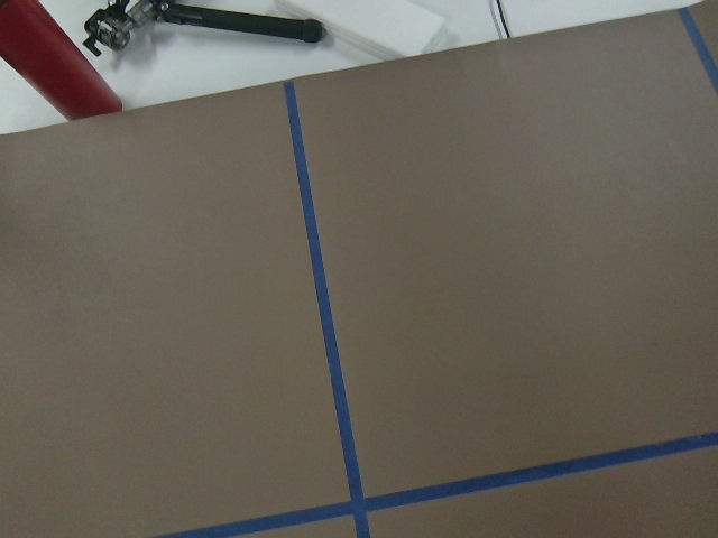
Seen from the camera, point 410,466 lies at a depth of 41 centimetres.
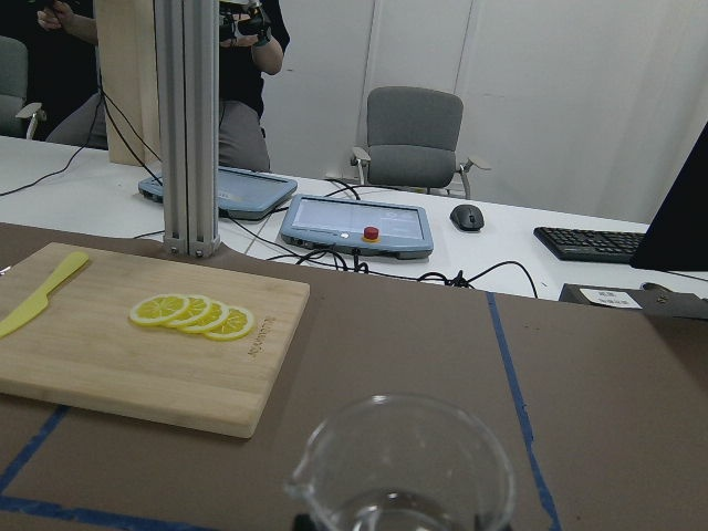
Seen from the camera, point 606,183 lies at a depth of 255 centimetres.
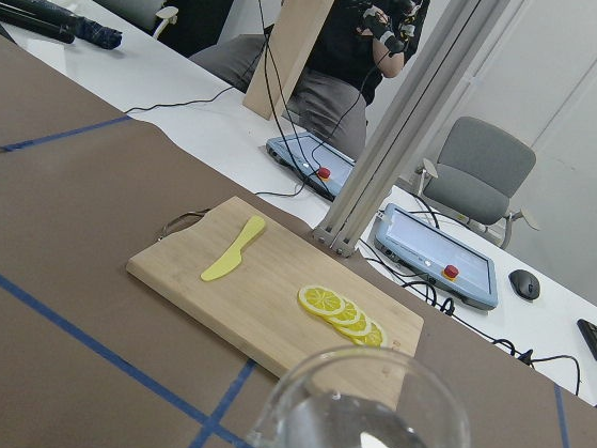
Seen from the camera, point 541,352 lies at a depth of 101 centimetres.
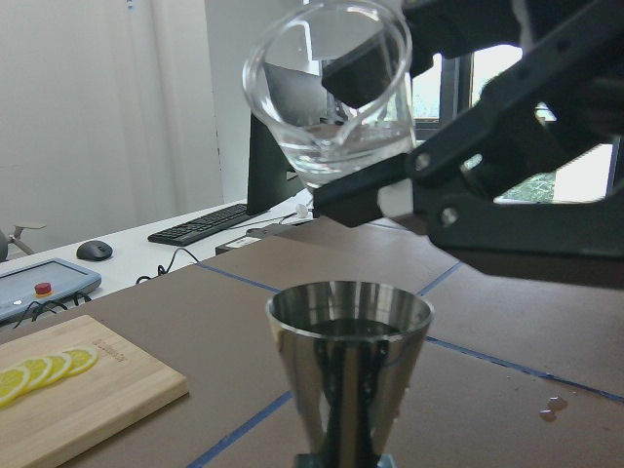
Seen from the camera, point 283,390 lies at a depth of 47 centimetres.
